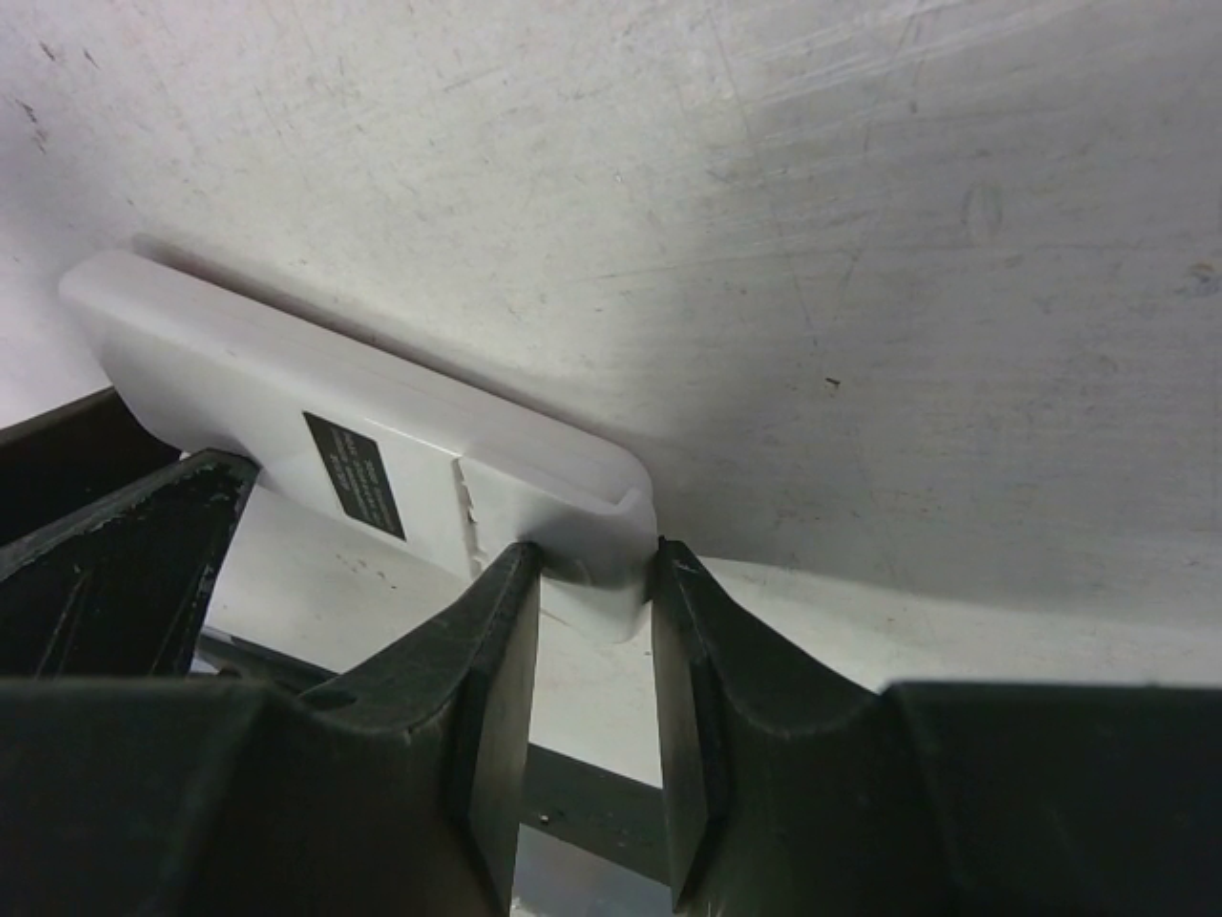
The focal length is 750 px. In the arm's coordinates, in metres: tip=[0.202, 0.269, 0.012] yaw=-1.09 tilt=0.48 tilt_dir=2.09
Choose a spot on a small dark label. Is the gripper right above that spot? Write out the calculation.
Small dark label: pixel (350, 453)
Going straight down, the gripper lands at: (592, 550)
Error right in the picture ≈ -0.049 m
Error up in the picture ≈ 0.011 m
Picture right, in the arm's axes = (cos(yaw), sin(yaw)) = (cos(-1.09), sin(-1.09)) = (0.462, -0.887)
Picture up, in the arm's axes = (-sin(yaw), cos(yaw)) = (0.887, 0.462)
Move = error right × picture right + error up × picture up = -0.049 × (0.462, -0.887) + 0.011 × (0.887, 0.462) = (-0.013, 0.049) m
Target = tip + move = (0.202, 0.269) + (-0.013, 0.049) = (0.189, 0.318) m
Distance to move = √((-0.013)² + 0.049²) = 0.051 m
Lined up (within 0.02 m)? 0.051 ≥ 0.02, so no
